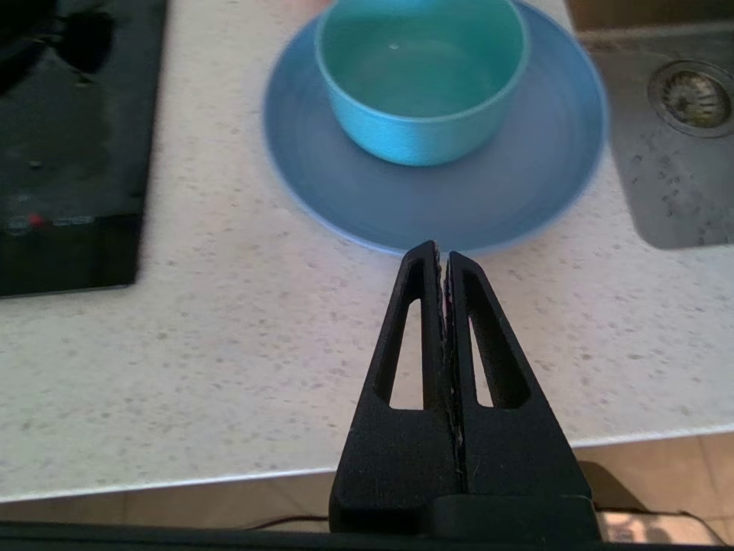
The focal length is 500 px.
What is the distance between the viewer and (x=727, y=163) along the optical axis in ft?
1.006

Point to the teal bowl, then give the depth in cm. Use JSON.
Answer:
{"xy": [422, 83], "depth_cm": 32.4}

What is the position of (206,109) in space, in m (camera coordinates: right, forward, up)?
(-0.106, 0.335, 0.110)

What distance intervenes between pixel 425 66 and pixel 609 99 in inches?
5.03

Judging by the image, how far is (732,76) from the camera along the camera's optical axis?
0.331 m

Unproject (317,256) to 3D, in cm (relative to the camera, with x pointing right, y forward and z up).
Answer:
(-2.8, 29.3, 1.1)

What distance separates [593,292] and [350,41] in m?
0.209

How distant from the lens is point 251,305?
28.5 centimetres

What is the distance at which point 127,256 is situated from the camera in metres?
0.292

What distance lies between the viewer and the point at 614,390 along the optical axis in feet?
0.827

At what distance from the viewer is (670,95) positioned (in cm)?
32.8

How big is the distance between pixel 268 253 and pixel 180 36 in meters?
0.185

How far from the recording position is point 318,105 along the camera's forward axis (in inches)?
12.55

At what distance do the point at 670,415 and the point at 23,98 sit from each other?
0.438 meters

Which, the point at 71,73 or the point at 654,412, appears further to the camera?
the point at 71,73

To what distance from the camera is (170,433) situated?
0.262 meters
